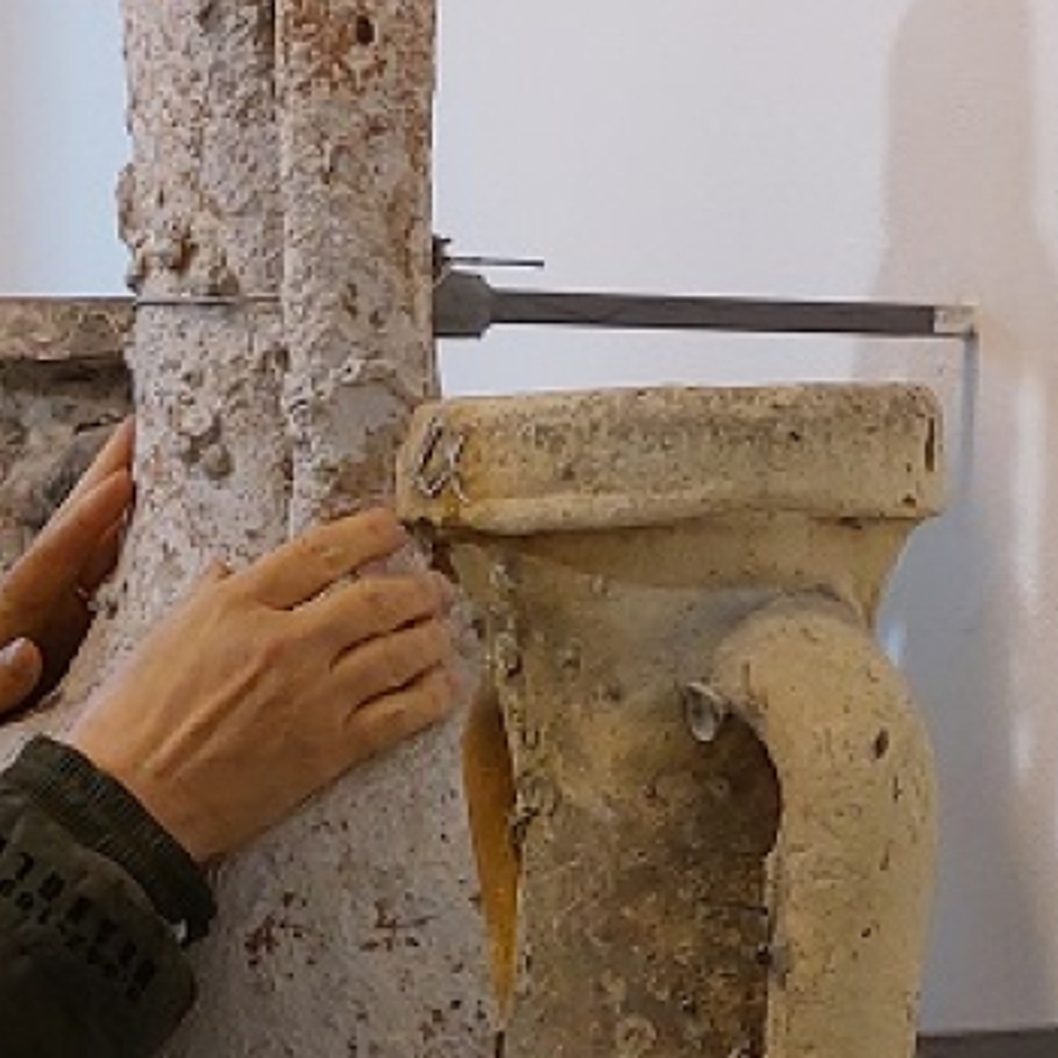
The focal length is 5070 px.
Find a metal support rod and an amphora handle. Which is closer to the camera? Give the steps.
Metal support rod: pixel (684, 312), depth ≈ 233.2 cm
Amphora handle: pixel (835, 971), depth ≈ 167.2 cm
Compare the depths: 167.2 < 233.2
Closer to the camera: amphora handle
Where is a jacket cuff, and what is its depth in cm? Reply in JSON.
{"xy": [119, 832], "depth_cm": 203.3}
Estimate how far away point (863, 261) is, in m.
2.452
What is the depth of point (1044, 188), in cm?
224.9
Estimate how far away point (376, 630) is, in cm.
204.9
